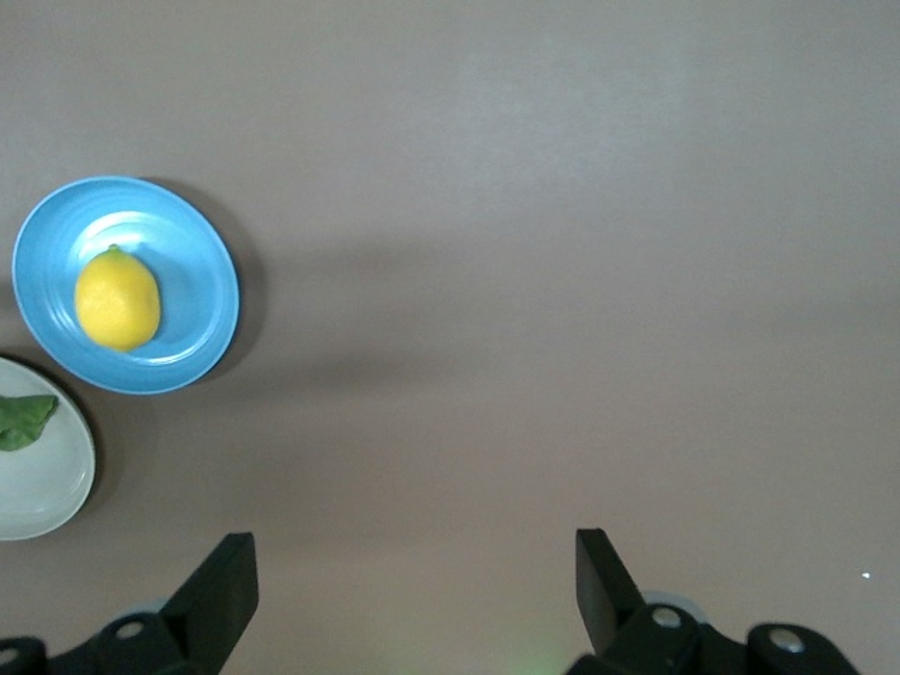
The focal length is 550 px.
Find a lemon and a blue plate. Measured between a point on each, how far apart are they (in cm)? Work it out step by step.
Lemon: pixel (117, 291), depth ≈ 45.0 cm
Blue plate: pixel (92, 214), depth ≈ 48.2 cm
Difference in the image plane ≈ 8.4 cm
Depth difference = 48.2 - 45.0 = 3.2 cm
Total distance = √(difference in the image plane² + depth difference²) = √(8.4² + 3.2²) = 9.0 cm
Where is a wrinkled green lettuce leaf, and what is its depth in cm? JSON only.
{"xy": [26, 414], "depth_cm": 51.3}
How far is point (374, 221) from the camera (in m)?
0.497
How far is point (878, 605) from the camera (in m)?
0.623
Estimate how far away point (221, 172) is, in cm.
48.3
